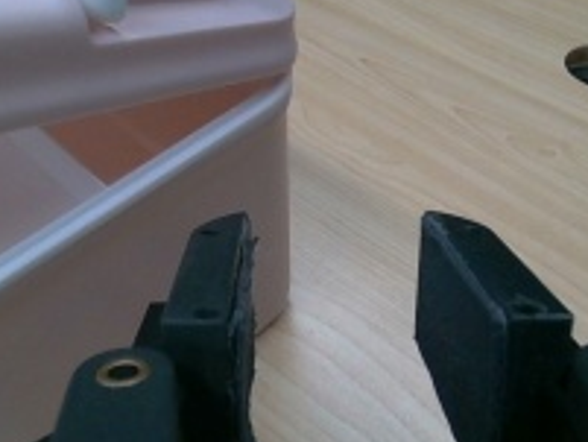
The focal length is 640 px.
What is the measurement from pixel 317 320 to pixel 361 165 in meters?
0.11

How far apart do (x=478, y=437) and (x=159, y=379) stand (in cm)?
4.0

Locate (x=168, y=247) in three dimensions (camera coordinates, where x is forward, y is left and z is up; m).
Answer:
(0.198, 0.039, -0.008)

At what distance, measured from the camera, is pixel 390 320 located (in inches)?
11.69

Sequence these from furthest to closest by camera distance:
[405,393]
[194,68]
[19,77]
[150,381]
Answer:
[405,393]
[194,68]
[19,77]
[150,381]

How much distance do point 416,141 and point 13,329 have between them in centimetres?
26.5

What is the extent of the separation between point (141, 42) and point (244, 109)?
0.04m

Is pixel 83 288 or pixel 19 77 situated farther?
pixel 83 288

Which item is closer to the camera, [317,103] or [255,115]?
[255,115]

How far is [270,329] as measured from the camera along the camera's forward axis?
0.30m

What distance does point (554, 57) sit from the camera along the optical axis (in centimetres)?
42.4

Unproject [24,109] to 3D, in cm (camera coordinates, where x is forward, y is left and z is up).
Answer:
(14.5, 6.2, 2.6)

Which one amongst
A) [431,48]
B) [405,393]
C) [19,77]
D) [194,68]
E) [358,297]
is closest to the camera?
[19,77]

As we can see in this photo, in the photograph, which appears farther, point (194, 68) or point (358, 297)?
point (358, 297)

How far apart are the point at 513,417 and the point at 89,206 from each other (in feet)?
0.42

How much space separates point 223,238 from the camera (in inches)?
3.78

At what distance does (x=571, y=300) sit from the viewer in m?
0.30

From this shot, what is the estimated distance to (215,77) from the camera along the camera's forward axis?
182mm

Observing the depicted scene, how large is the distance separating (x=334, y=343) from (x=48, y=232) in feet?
0.52

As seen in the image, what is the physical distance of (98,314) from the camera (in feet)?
0.63

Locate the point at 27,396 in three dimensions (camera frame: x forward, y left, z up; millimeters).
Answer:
(189, 80, -53)

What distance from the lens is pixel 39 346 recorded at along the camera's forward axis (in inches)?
7.04

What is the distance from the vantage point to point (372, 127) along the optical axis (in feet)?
1.26
